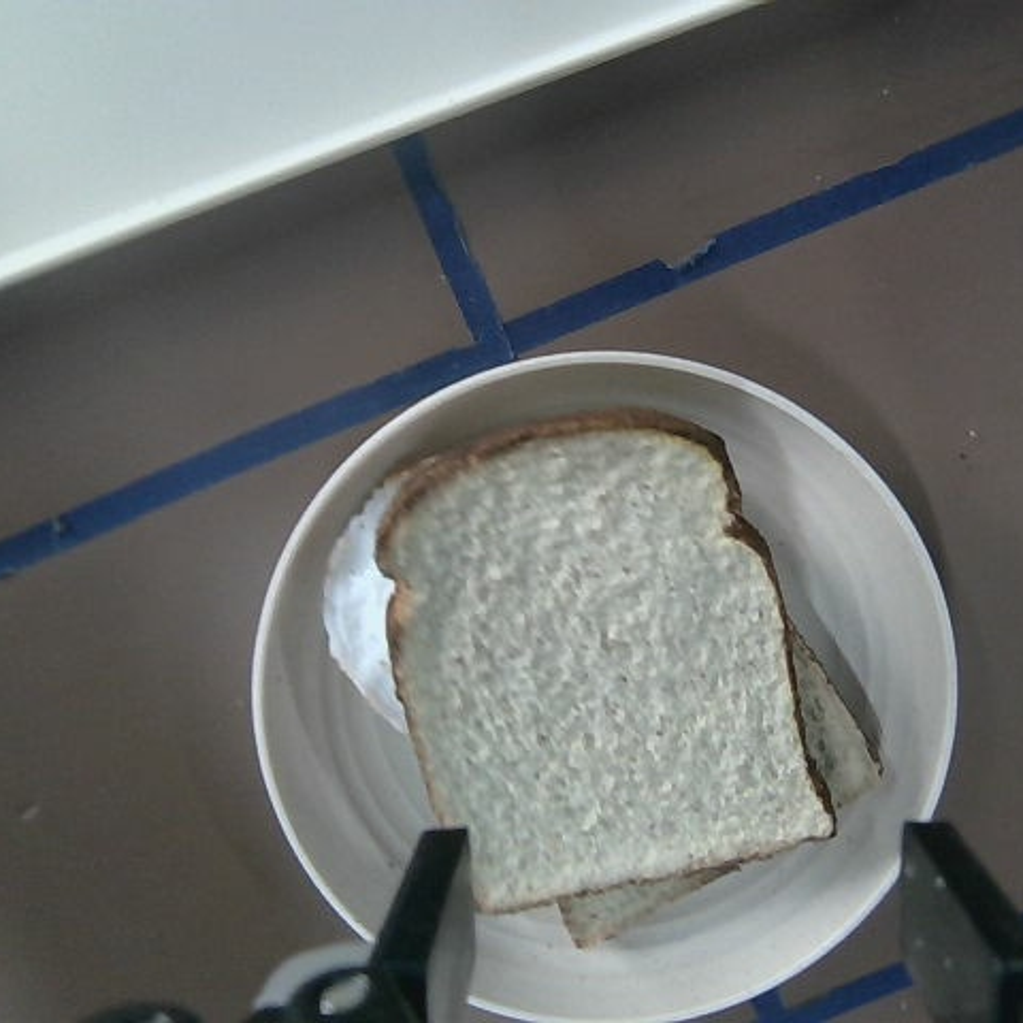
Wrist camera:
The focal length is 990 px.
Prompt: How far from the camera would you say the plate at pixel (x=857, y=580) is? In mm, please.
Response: I'd say 287 millimetres.

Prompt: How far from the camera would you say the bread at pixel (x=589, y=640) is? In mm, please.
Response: I'd say 253 millimetres.

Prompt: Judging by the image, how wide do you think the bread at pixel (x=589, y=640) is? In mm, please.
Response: Close to 101 millimetres.

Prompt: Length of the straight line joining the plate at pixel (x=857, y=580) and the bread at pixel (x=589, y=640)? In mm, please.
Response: Around 85 millimetres.

